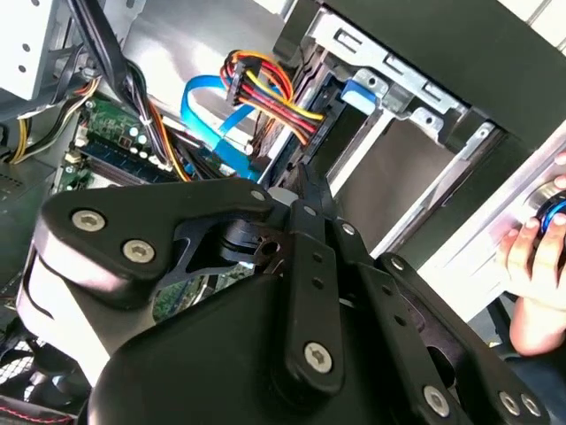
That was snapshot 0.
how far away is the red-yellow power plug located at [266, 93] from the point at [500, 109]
10.7 centimetres
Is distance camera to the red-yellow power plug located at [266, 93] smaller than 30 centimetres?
Yes
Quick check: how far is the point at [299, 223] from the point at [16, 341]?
36.8 centimetres
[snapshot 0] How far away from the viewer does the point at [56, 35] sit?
28.7 centimetres
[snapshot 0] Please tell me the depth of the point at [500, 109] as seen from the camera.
15.5 centimetres
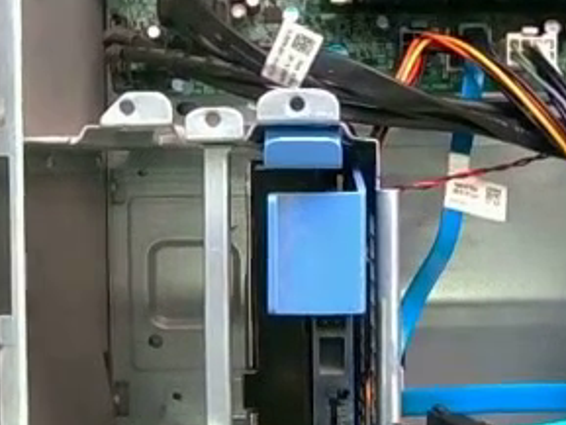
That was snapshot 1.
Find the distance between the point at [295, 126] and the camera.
16.6 centimetres
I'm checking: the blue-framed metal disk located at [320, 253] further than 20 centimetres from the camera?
No
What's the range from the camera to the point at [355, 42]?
30.0 centimetres
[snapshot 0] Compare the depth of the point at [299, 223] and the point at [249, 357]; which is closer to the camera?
The point at [249, 357]
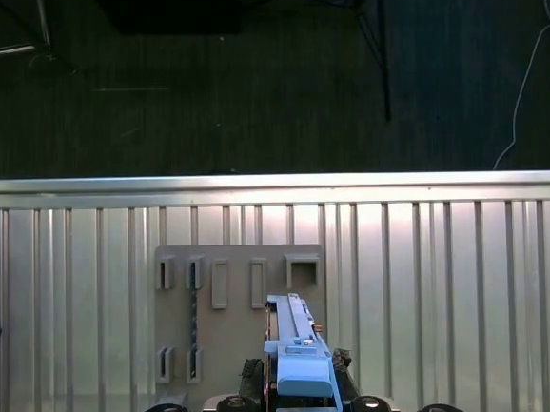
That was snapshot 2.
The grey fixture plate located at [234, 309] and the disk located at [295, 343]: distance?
30.4 centimetres
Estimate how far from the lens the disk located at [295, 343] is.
16.1 centimetres
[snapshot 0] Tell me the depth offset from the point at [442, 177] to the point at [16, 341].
16.0 centimetres
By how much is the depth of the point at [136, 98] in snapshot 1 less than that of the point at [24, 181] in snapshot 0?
15.2 centimetres
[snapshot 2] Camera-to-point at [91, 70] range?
128.3 centimetres
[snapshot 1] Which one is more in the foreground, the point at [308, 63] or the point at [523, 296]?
The point at [308, 63]
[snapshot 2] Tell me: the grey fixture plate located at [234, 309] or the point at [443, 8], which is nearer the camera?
The grey fixture plate located at [234, 309]
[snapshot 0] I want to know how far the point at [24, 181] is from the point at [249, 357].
34.2 centimetres
